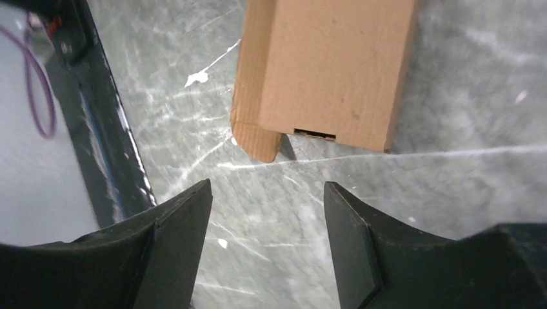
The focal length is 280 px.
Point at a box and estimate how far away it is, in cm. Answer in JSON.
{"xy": [325, 49], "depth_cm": 18.4}
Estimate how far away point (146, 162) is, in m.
0.339
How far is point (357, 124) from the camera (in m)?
0.175
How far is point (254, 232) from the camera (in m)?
0.273
